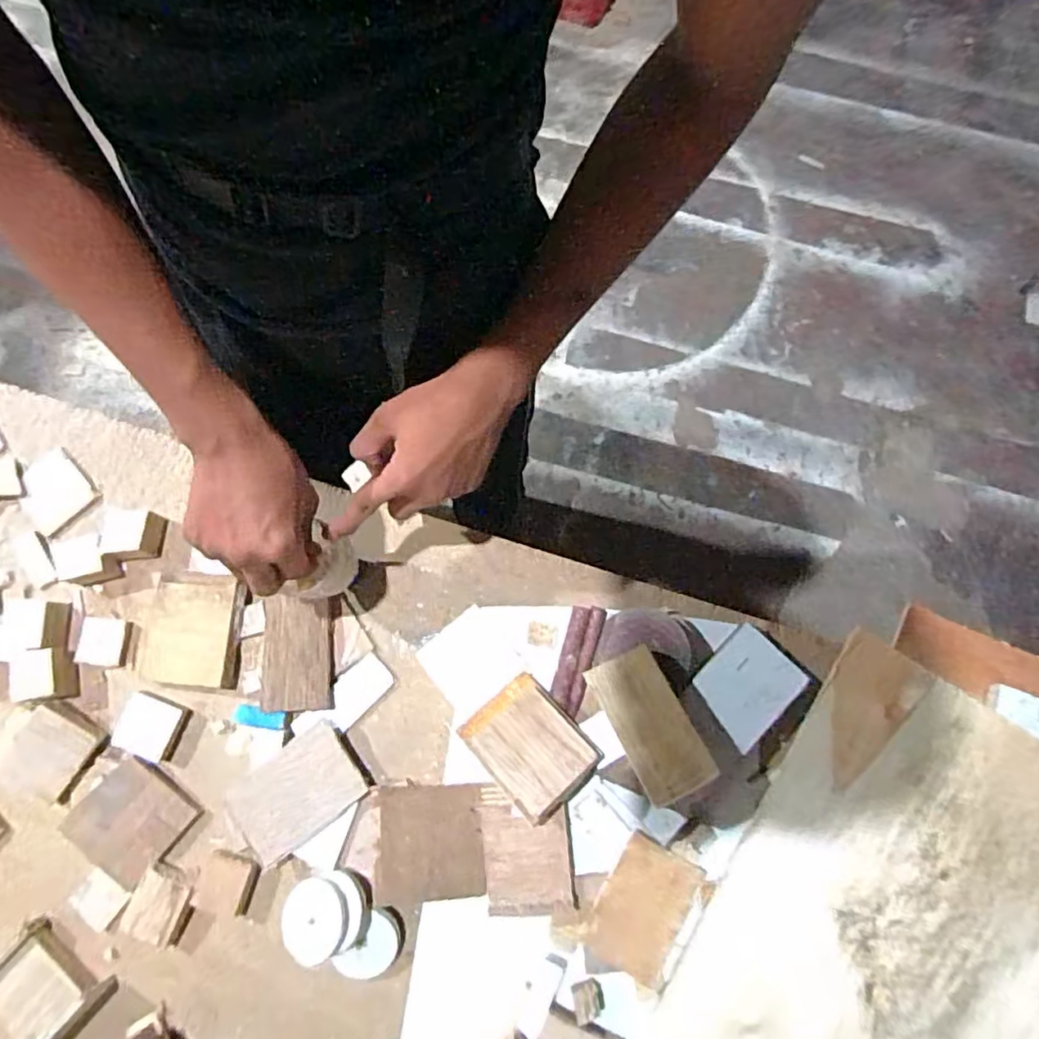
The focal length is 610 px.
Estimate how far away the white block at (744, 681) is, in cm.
51.8
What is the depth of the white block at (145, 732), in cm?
53.1
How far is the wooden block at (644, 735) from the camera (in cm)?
48.8
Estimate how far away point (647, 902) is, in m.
0.474
